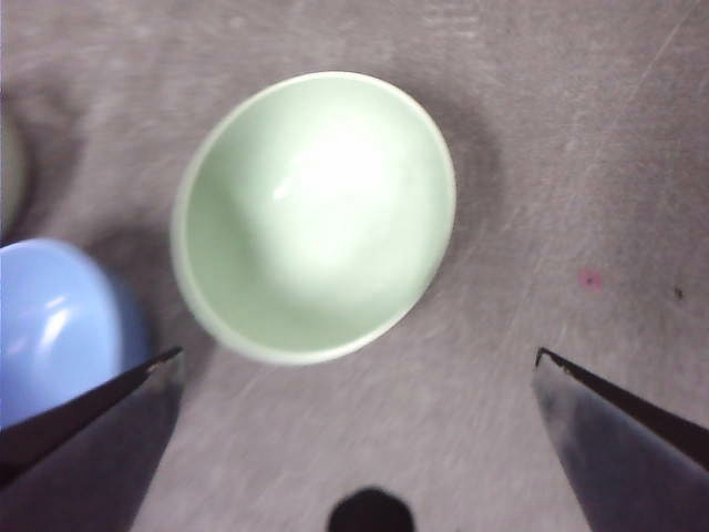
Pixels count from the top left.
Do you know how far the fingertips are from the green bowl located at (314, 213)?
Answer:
around 0.17 m
